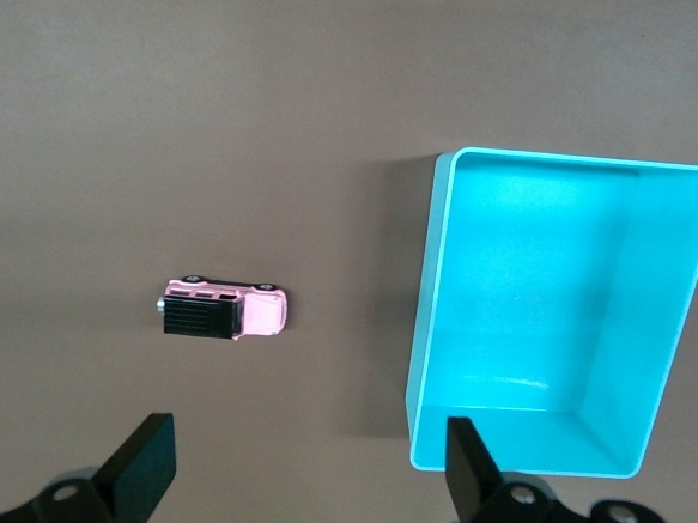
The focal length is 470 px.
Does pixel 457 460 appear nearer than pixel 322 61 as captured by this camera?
Yes

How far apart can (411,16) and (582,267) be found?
327 millimetres

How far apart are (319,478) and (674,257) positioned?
18.56 inches

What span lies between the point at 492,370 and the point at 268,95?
40.0 cm

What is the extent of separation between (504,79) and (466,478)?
436mm

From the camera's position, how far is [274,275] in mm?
514

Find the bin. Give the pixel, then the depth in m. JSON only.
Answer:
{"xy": [428, 328], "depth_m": 0.441}

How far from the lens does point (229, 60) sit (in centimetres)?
45.1

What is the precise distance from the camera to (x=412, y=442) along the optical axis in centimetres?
46.8

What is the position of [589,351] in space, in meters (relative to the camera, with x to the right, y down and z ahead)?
(0.286, 0.107, 0.550)

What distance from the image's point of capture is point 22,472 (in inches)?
22.45

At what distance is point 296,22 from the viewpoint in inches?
17.45

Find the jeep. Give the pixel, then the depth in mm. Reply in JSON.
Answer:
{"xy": [224, 310], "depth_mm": 456}

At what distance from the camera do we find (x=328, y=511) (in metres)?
0.603

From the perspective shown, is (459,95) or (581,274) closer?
(459,95)

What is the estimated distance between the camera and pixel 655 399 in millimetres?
458

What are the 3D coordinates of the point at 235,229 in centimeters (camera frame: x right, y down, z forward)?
(-12.3, -3.5, 49.8)

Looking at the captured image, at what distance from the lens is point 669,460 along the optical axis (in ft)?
1.963

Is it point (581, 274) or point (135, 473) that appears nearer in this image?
point (135, 473)
